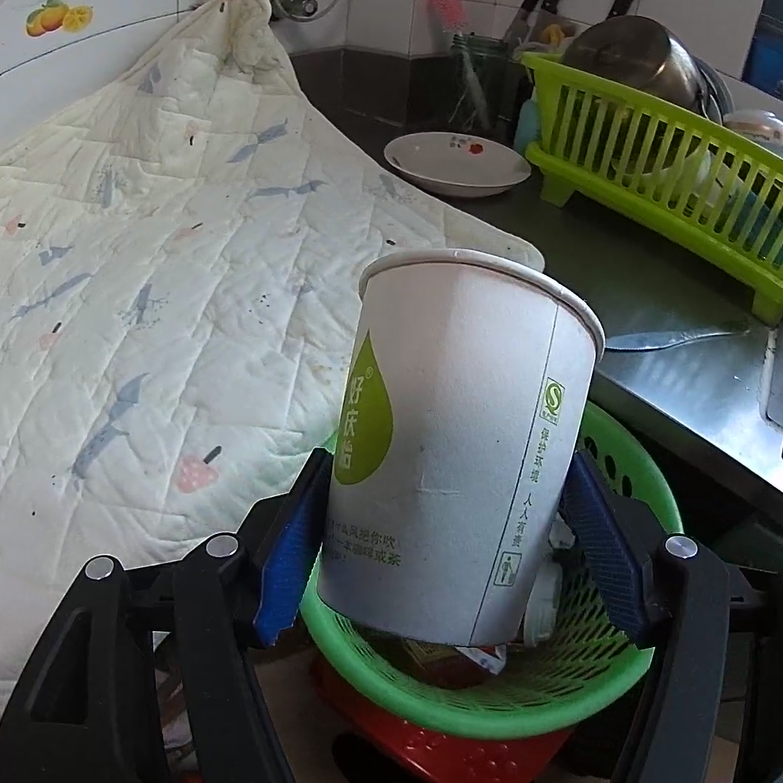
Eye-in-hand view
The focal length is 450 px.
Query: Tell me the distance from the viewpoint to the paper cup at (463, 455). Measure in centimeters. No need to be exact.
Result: 9 centimeters.
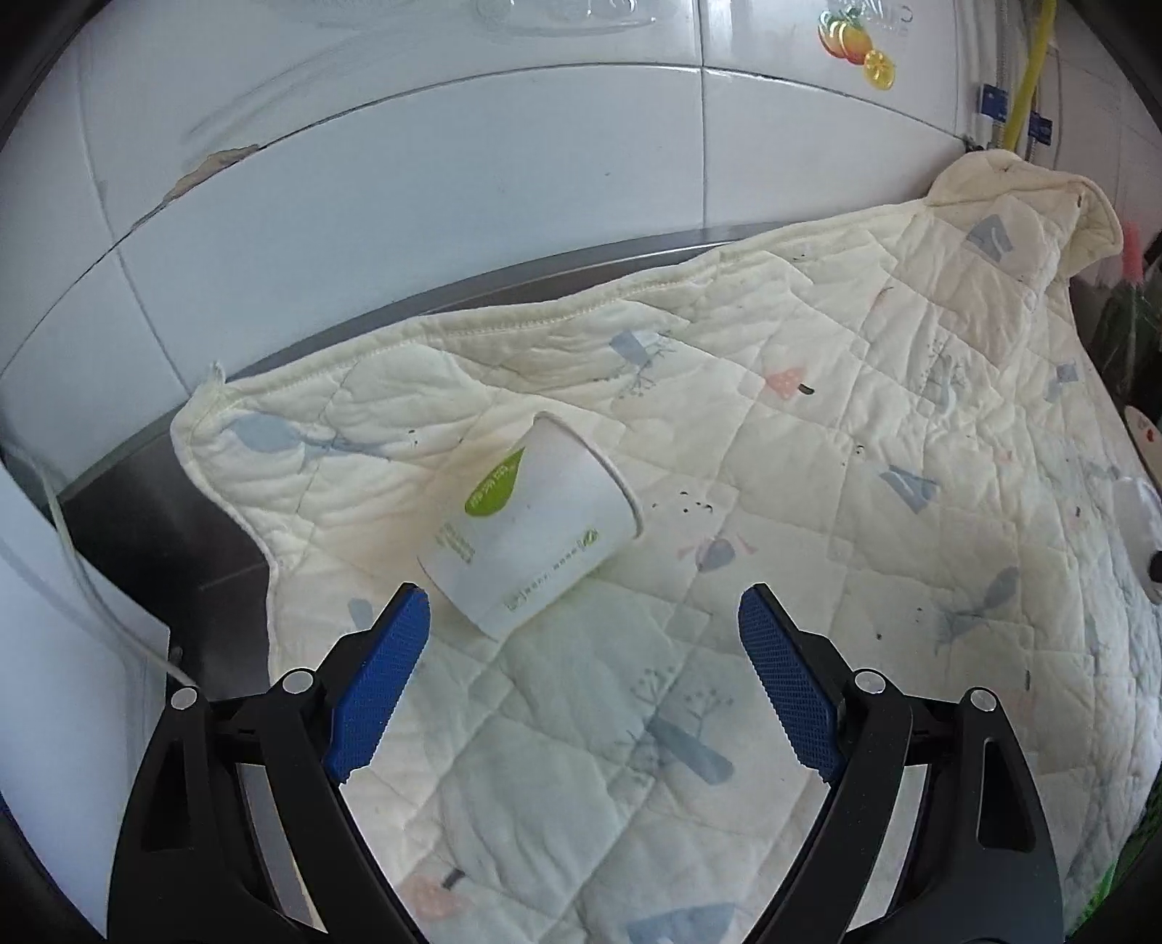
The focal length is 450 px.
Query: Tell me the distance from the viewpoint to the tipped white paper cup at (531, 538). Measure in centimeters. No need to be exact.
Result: 17 centimeters.
